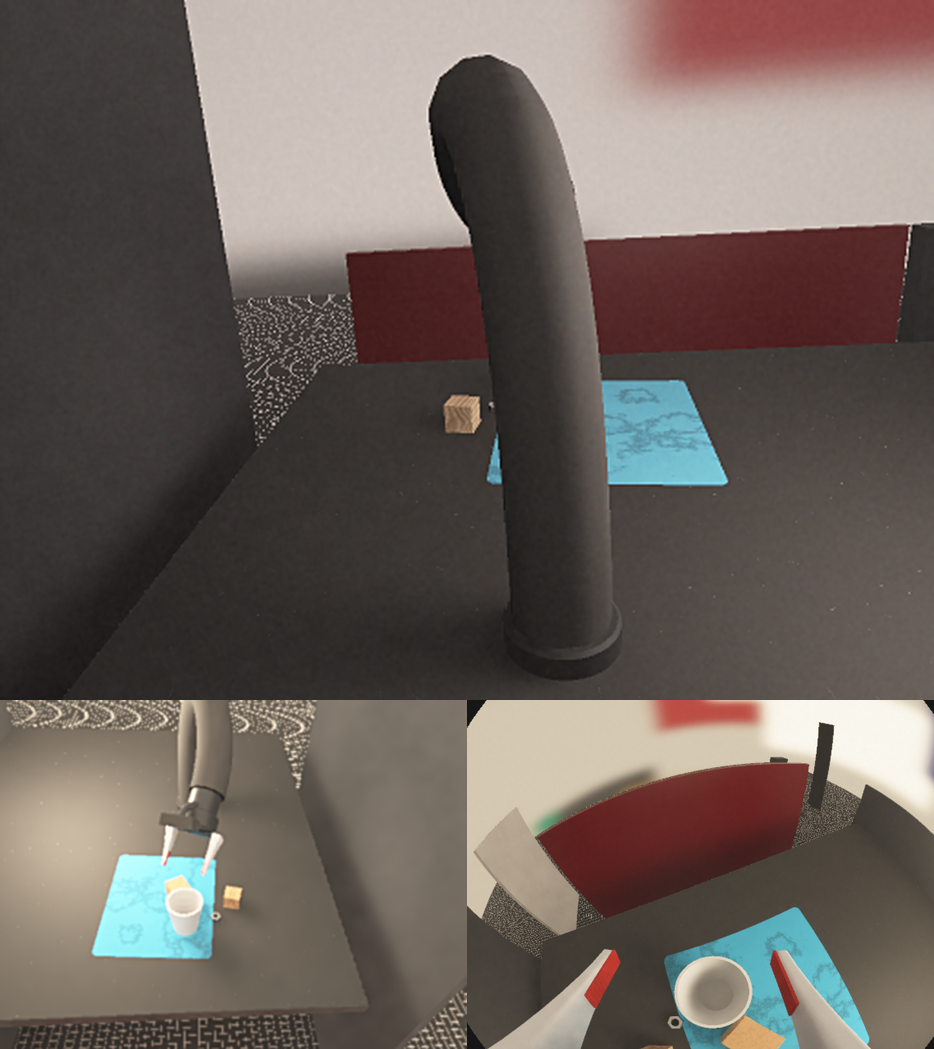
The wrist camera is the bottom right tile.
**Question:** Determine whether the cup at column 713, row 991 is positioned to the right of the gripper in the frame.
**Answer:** yes

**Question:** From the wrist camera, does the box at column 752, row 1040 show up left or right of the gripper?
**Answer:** right

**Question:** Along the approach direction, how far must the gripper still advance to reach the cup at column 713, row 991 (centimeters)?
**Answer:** around 9.3 centimeters

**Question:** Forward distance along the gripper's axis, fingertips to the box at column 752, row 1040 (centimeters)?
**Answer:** around 1.0 centimeters

